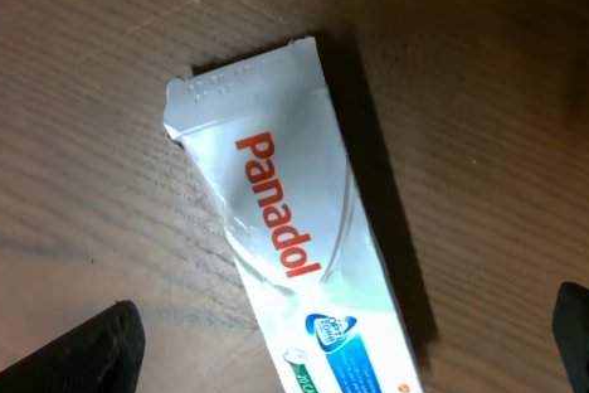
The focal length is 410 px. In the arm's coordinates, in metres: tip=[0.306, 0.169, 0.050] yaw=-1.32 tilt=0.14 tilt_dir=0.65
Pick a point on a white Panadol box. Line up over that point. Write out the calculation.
White Panadol box: at (301, 273)
Going straight down, the gripper lands at: (347, 256)
Error right in the picture ≈ -0.014 m
Error up in the picture ≈ -0.007 m
Picture right, in the arm's axes = (cos(yaw), sin(yaw)) = (cos(-1.32), sin(-1.32)) = (0.248, -0.969)
Picture up, in the arm's axes = (-sin(yaw), cos(yaw)) = (0.969, 0.248)
Move = error right × picture right + error up × picture up = -0.014 × (0.248, -0.969) + (-0.007) × (0.969, 0.248) = (-0.010, 0.012) m
Target = tip + move = (0.306, 0.169) + (-0.010, 0.012) = (0.296, 0.181) m
Length of the move = √((-0.010)² + 0.012²) = 0.016 m
Lined up before moving (within 0.02 m)? 0.016 < 0.02, so yes
